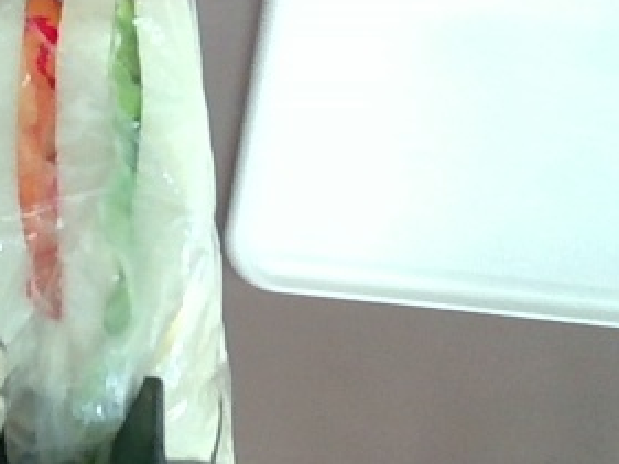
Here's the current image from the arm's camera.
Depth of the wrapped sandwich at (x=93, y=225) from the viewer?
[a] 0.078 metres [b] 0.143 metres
b

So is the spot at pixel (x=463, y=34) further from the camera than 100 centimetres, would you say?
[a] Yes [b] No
b

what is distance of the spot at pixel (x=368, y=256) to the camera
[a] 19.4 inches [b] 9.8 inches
a

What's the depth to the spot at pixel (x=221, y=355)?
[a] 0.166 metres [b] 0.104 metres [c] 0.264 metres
a

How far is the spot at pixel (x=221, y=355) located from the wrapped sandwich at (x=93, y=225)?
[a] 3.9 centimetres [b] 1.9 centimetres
a

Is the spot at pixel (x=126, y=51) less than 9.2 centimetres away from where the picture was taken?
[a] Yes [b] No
b

